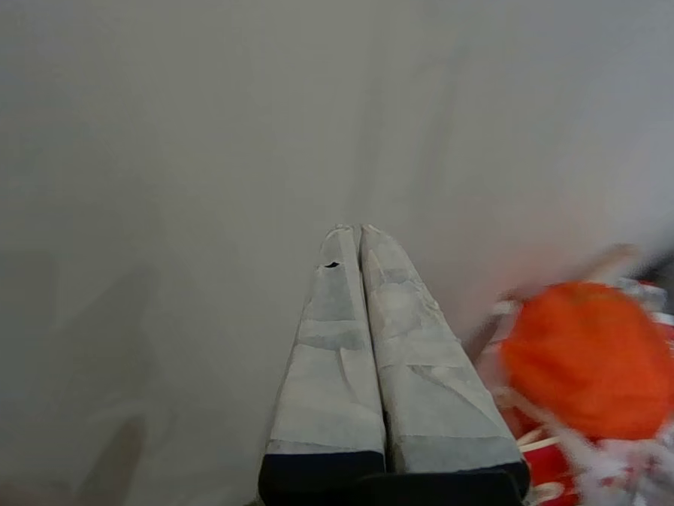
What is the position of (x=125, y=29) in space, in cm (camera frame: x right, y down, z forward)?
(-11.3, -11.9, 25.8)

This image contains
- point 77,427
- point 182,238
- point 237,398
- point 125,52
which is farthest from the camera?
point 237,398

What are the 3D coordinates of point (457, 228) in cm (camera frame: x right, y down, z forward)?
(12.9, -2.7, 54.1)

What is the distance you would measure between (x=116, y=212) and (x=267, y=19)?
6.16 inches

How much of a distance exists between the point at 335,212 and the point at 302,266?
0.06m

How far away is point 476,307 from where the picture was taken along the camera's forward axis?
0.68 meters

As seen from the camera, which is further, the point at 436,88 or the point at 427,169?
the point at 427,169

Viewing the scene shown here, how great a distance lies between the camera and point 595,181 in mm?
637

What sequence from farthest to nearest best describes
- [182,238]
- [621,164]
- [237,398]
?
[621,164], [237,398], [182,238]

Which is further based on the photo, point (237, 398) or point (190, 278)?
point (237, 398)

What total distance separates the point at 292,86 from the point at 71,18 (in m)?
0.14

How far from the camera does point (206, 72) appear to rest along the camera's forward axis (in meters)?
0.30

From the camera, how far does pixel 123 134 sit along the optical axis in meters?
0.29

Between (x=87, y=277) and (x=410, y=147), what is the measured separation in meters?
0.28

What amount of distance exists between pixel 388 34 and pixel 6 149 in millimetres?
255

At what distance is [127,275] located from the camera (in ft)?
1.16

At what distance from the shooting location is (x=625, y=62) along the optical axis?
520mm

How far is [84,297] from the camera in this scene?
344 mm

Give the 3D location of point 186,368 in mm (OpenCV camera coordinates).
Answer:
(-141, 108, 449)

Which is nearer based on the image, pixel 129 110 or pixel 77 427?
pixel 129 110

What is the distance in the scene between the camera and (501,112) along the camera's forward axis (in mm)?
464

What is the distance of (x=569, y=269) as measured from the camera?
76.3 cm

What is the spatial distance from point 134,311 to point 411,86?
0.28 meters
